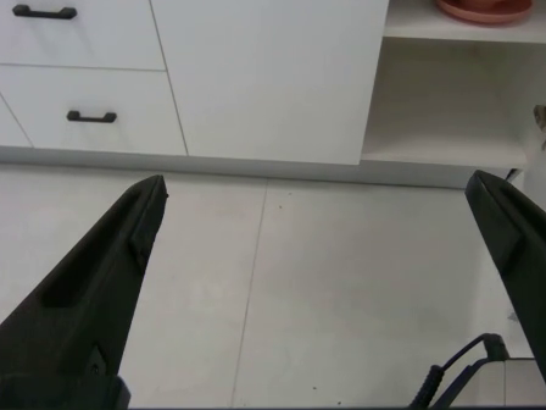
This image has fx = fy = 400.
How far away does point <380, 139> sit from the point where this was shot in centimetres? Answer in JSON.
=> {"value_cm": 88.0}
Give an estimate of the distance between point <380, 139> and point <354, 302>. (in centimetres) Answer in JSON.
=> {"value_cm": 36.3}
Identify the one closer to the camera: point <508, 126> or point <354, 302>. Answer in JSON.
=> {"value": "point <354, 302>"}
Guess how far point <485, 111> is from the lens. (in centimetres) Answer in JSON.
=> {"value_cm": 92.7}
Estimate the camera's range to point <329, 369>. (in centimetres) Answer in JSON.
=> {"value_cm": 68.2}
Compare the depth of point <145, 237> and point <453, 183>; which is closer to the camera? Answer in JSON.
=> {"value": "point <145, 237>"}
